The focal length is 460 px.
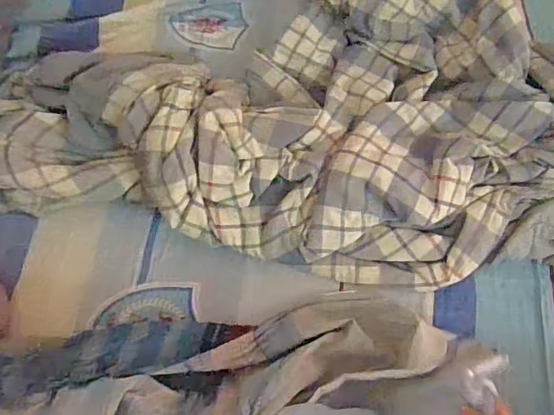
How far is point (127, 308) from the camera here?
76.2cm

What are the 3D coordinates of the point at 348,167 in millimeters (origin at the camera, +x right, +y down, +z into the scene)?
(111, -61, 693)

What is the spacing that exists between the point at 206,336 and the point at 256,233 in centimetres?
16.8

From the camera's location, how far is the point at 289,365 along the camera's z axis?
0.63m

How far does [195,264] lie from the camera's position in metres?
0.78

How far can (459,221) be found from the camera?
0.69 metres

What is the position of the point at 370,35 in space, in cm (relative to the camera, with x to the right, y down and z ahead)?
(17.6, -32.1, 83.0)

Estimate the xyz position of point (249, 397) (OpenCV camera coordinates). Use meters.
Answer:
(-0.031, 0.242, 0.614)

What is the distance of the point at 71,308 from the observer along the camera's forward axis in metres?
0.77

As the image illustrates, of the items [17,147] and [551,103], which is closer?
[551,103]

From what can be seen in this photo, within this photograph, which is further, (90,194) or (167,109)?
(90,194)

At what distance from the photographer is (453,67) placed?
2.584ft

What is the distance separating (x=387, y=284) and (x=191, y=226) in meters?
0.32

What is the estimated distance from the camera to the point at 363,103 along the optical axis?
0.78m

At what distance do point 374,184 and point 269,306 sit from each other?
25.5cm

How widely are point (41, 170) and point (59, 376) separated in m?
0.33

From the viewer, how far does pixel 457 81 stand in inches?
30.67

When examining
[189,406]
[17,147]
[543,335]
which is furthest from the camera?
[17,147]

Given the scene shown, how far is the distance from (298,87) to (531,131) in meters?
0.41

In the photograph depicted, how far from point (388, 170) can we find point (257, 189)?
20.8 centimetres

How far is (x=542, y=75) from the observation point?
28.60 inches

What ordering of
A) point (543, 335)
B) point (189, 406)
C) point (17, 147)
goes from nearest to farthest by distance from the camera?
point (189, 406) < point (543, 335) < point (17, 147)

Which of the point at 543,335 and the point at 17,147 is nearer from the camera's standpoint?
the point at 543,335
